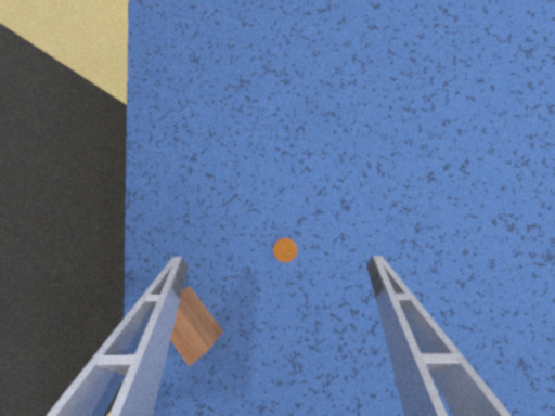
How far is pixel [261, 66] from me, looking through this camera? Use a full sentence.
From the lens, pixel [261, 66] is about 24.3 cm away.

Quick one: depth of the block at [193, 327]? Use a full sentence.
Seen from the camera, the block at [193, 327] lies at a depth of 20.1 cm.

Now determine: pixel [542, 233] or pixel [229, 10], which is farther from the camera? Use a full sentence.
Of pixel [542, 233] and pixel [229, 10], the one with the larger depth is pixel [229, 10].

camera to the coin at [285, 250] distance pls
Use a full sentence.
The range from the camera to the coin at [285, 250] is 22.6 cm.

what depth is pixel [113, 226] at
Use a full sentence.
The distance from the camera to pixel [113, 226] is 64.8 cm.

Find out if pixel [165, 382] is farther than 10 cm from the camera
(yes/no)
Yes

